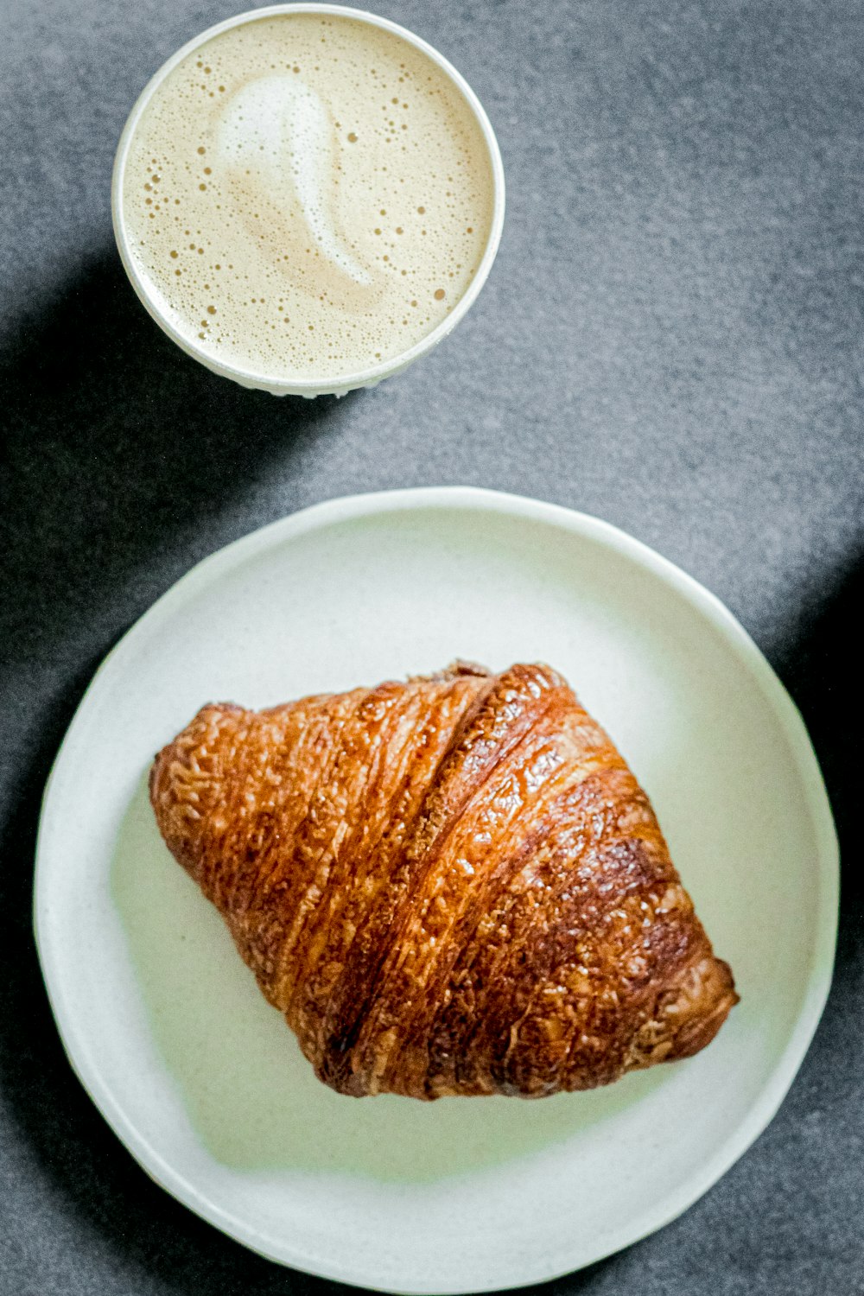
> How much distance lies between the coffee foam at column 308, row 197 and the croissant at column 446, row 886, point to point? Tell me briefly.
149 mm
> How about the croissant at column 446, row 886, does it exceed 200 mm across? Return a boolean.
False
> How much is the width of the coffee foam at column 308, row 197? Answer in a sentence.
I'd say 78 mm.
